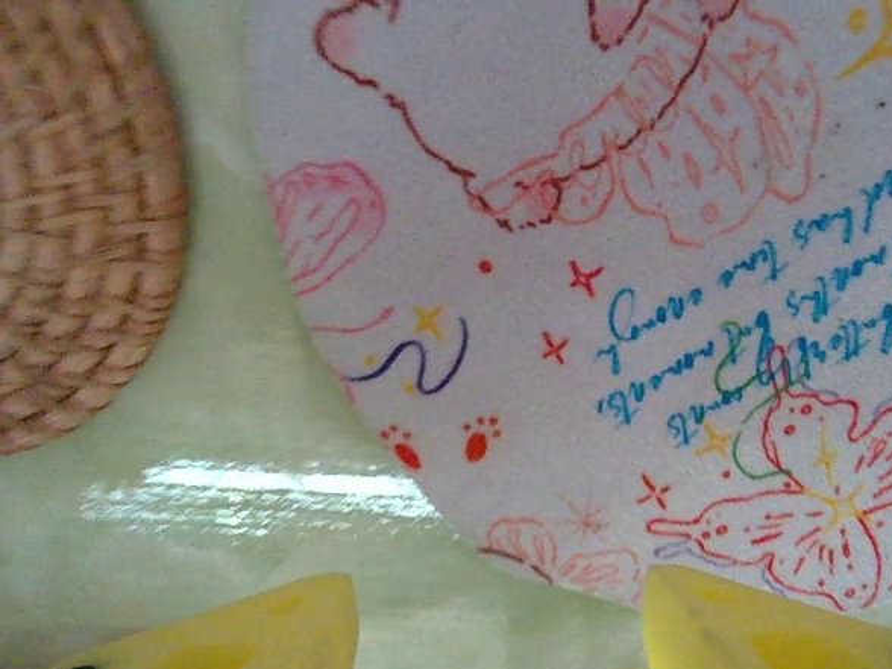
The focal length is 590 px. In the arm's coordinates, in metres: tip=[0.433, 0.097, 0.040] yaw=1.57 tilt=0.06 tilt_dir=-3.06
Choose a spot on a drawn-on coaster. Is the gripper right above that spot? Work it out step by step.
Drawn-on coaster: pixel (628, 257)
Spot straight below the gripper: (499, 504)
Error right in the image ≈ 0.022 m
Error up in the image ≈ 0.048 m
Image right, in the arm's axes = (cos(yaw), sin(yaw)) = (cos(1.57), sin(1.57)) = (0.001, 1.000)
Image up, in the arm's axes = (-sin(yaw), cos(yaw)) = (-1.000, 0.001)
Move = error right × image right + error up × image up = 0.022 × (0.001, 1.000) + 0.048 × (-1.000, 0.001) = (-0.048, 0.022) m
Target = tip + move = (0.433, 0.097) + (-0.048, 0.022) = (0.385, 0.119) m
Distance to move = √((-0.048)² + 0.022²) = 0.053 m
Lined up (within 0.02 m)? 0.053 ≥ 0.02, so no
